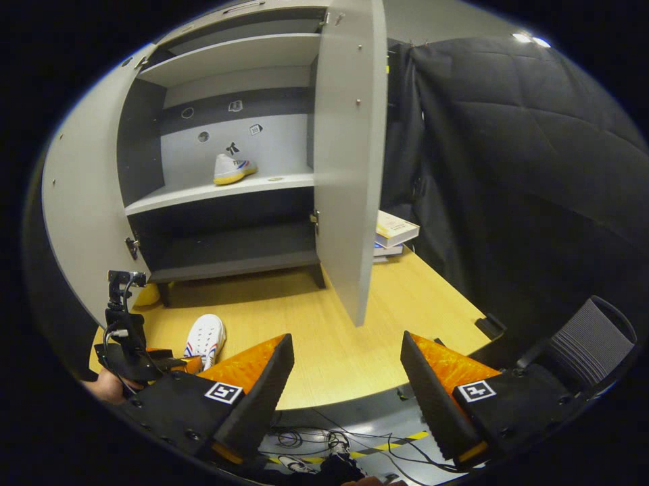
Does the shelf at (290, 180) fall at a range of less than 0.3 m from the camera?
No.
Need to know if point (265, 204) is further from the camera than point (405, 152).
No.
Distance from the shelf at (290, 180) to point (265, 204)?
0.325 m.
Range to point (299, 370)?
0.344 m.
Range to point (318, 353)?
0.383 m.
